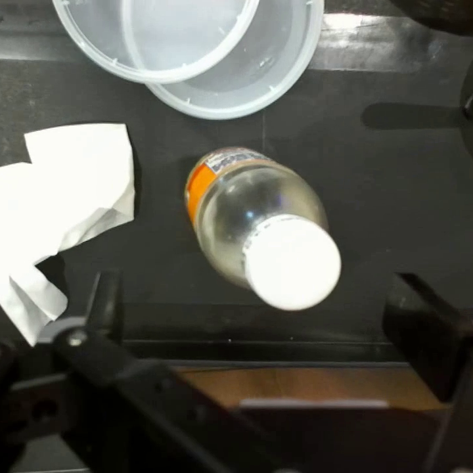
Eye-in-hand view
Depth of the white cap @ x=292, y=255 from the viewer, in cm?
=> Approx. 17.6 cm
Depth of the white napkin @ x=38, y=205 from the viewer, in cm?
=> Approx. 30.6 cm
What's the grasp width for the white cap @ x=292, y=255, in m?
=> Approx. 0.035 m
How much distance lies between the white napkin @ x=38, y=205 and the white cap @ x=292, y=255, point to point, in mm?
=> Approx. 184 mm
